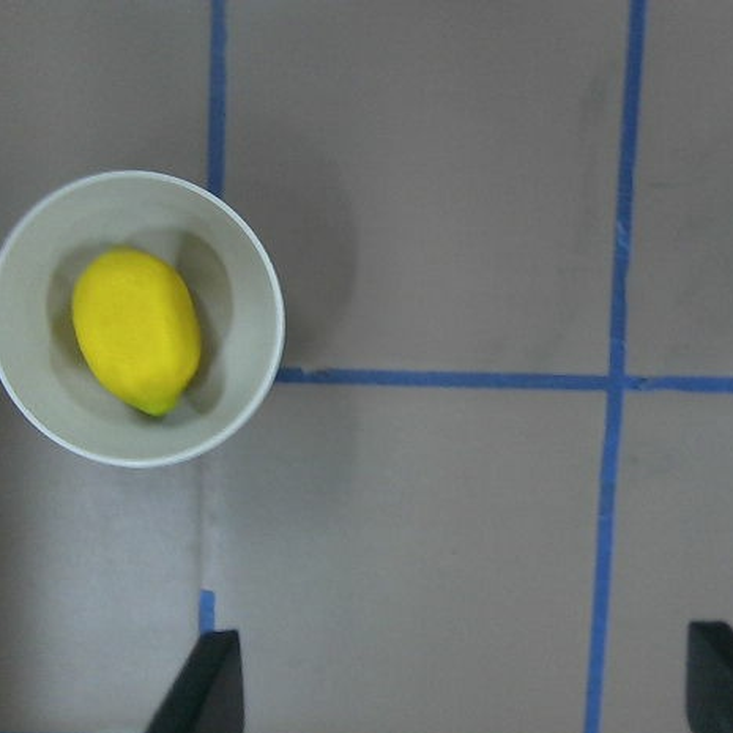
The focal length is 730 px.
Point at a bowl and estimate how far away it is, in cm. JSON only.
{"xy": [158, 213], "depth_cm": 40.5}
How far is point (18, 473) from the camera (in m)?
0.446
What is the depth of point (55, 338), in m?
0.407
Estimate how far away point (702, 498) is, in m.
0.452
